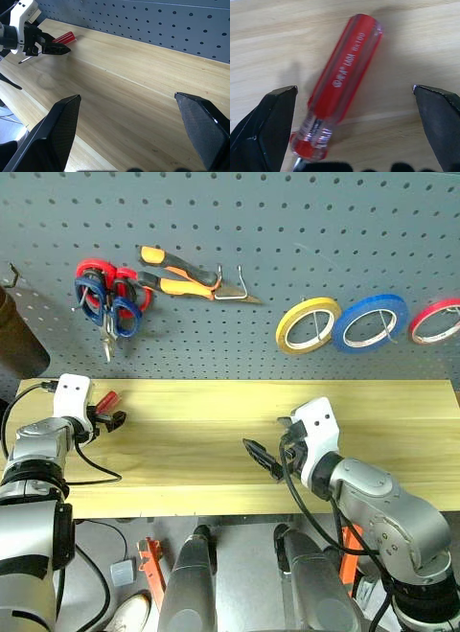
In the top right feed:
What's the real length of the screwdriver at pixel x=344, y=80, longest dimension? 90 mm.
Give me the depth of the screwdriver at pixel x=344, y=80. 99 mm or so.
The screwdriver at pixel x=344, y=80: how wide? 23 mm
